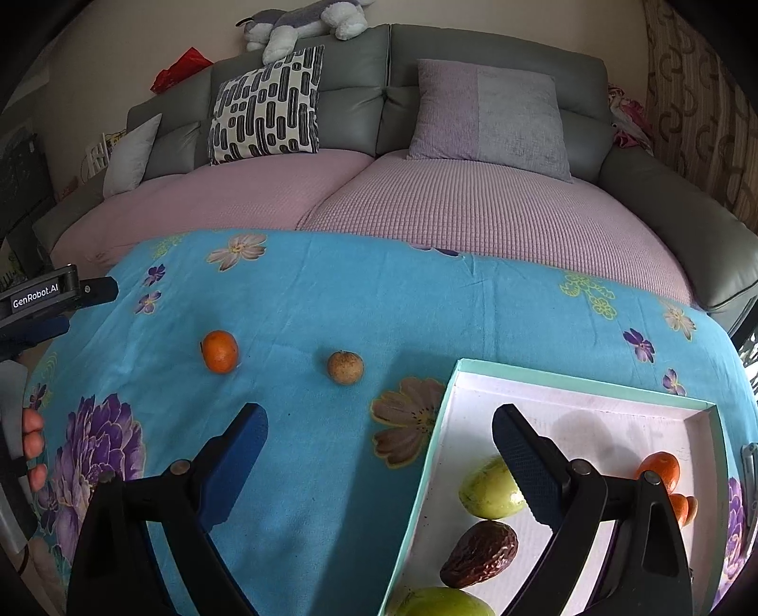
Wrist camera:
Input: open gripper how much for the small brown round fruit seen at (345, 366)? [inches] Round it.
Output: about 1in
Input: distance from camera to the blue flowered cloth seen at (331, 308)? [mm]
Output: about 260mm
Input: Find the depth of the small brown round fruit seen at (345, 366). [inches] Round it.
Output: about 8in
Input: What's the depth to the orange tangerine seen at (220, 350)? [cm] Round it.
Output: about 21cm
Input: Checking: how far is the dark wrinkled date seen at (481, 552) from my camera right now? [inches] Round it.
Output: about 4in
